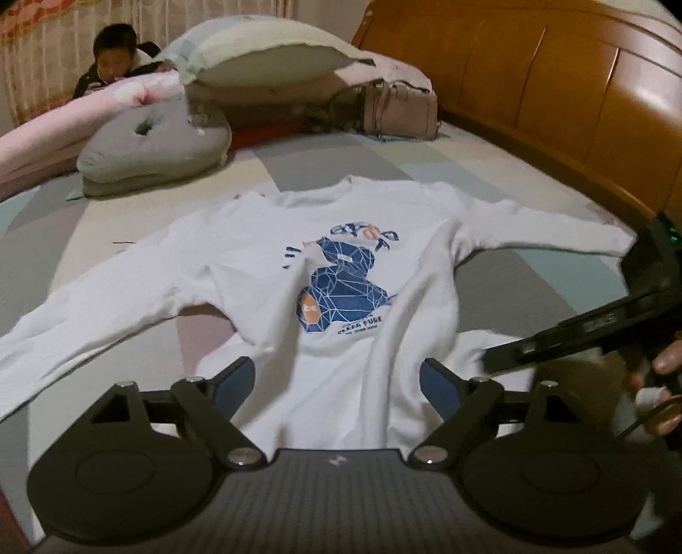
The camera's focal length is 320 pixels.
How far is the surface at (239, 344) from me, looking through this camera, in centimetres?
24.5 centimetres
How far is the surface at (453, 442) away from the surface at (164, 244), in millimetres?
380 millimetres
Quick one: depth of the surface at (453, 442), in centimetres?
6.3 centimetres
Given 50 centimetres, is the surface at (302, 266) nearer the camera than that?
Yes
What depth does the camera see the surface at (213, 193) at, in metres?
0.458 metres
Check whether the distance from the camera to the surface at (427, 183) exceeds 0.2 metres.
Yes
